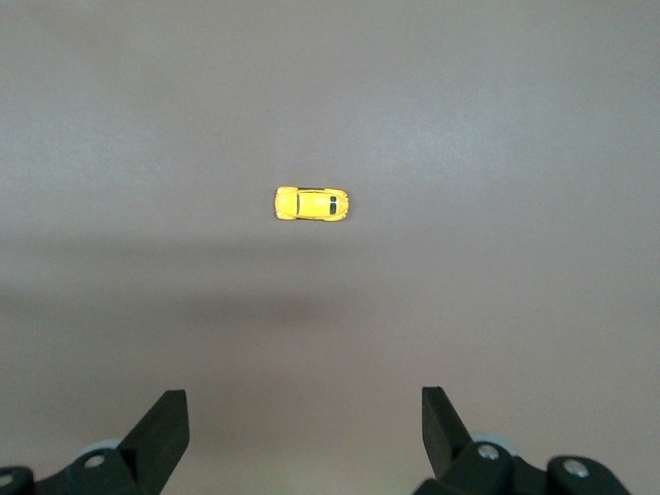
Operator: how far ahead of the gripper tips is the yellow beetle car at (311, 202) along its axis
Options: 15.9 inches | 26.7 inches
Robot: 15.9 inches
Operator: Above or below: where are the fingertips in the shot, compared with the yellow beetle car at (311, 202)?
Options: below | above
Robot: below
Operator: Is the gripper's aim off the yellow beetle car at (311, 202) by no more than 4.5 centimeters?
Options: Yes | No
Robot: No
